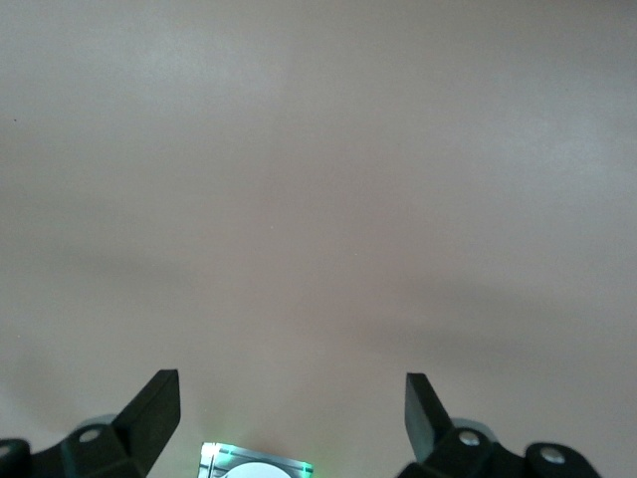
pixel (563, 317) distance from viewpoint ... 584mm
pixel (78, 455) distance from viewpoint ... 98mm
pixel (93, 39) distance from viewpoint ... 536mm
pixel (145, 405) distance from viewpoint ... 122mm
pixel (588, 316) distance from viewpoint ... 582mm
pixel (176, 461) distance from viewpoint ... 678mm
